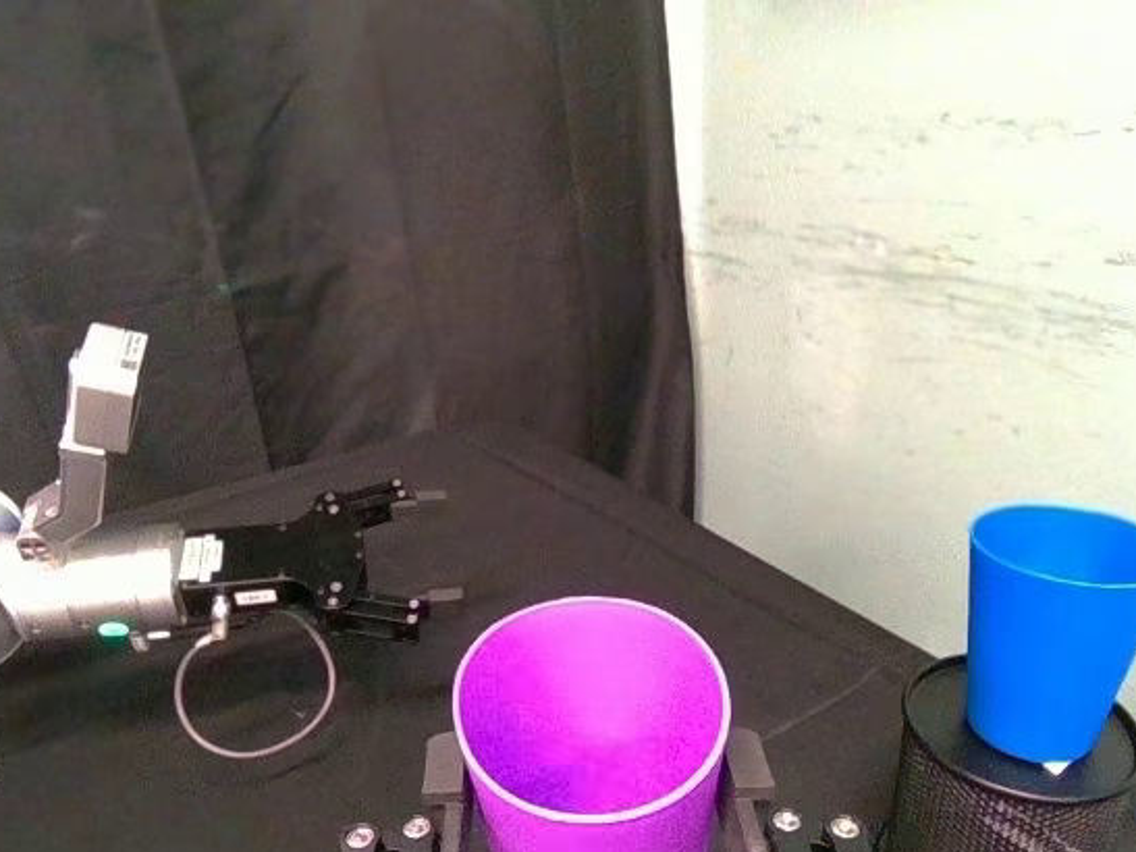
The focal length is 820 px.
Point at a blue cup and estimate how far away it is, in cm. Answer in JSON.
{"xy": [1062, 628], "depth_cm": 26.9}
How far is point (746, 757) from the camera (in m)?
0.15
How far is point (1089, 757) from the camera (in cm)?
30.1
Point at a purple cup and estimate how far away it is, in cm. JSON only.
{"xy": [592, 778], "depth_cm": 18.1}
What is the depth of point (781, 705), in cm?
48.0
